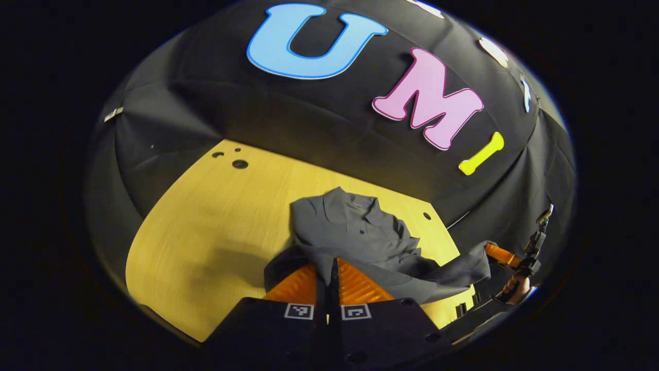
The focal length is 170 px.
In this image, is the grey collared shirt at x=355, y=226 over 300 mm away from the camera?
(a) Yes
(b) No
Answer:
(a)
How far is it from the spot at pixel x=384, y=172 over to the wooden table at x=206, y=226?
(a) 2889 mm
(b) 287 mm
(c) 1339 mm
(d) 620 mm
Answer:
(d)
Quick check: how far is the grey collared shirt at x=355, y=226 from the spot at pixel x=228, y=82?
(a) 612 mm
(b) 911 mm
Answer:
(a)
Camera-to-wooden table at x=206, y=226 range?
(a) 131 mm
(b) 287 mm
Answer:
(b)
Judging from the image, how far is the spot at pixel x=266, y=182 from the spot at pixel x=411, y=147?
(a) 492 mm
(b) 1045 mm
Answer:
(a)
